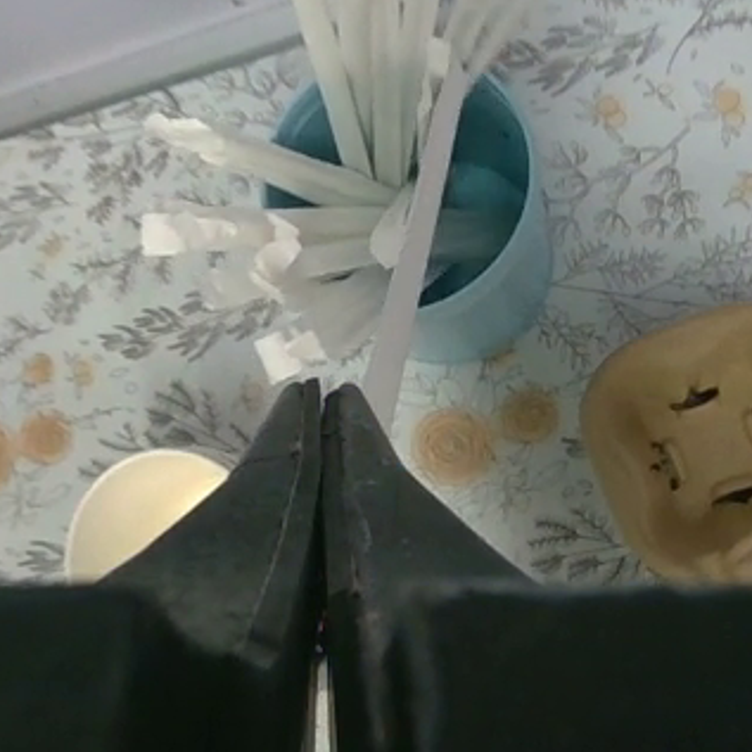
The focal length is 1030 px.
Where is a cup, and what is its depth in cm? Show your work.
Position in the image: (148, 489)
Endpoints: (64, 559), (193, 454)
Size in the image = √((193 - 64)² + (559 - 454)²) = 166 px
Real size ≈ 7.0 cm
Distance = focal length × real size / size in the image = 1030 × 7.0 / 166 = 43.4 cm
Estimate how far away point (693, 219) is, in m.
0.503
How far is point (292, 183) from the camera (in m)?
0.387
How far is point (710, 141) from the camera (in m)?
0.508
